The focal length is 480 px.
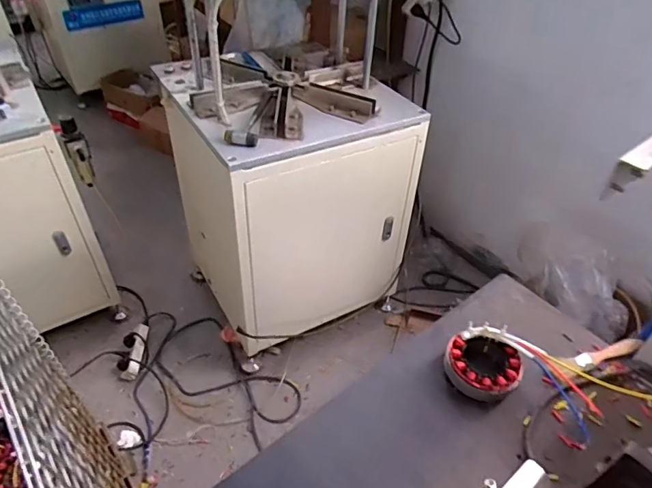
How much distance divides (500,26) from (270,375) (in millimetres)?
1316

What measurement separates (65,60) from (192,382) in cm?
185.9

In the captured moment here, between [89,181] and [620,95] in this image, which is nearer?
[89,181]

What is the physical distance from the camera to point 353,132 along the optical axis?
3.728 feet

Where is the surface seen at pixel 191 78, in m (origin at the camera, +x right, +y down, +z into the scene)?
(-0.360, -0.443, 1.298)

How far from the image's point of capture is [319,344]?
5.123 ft

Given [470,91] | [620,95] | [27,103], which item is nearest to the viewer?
[27,103]

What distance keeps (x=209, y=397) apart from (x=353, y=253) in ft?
1.970

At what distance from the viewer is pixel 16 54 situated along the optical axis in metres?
1.311

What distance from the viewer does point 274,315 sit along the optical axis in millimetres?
1385

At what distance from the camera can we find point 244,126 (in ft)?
3.707

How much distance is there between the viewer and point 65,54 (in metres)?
2.396

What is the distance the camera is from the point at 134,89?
238.5cm

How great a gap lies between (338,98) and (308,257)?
42.9 cm

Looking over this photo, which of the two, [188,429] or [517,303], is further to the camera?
[188,429]

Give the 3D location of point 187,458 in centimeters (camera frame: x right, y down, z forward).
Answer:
(-37.5, 58.1, 131.2)

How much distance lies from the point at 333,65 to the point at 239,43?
0.506 meters

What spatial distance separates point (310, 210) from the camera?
121.0 cm

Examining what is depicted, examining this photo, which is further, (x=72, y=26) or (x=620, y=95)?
(x=72, y=26)

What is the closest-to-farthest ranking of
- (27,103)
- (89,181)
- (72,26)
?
(27,103), (89,181), (72,26)

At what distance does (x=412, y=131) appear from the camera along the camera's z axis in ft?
4.006

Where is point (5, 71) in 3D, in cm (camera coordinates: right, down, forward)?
(-79.7, -43.0, 120.4)

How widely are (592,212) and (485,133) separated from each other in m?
0.451
